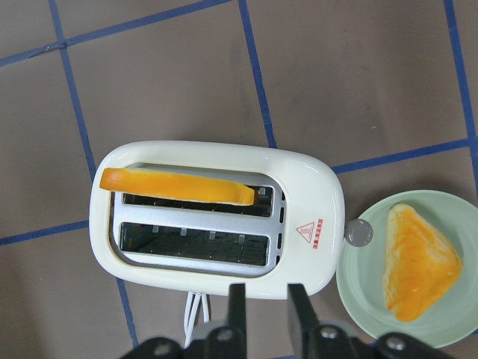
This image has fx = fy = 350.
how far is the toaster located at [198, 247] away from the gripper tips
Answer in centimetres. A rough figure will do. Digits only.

18

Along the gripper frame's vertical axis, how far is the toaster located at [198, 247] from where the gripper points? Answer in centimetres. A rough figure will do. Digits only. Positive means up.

-2

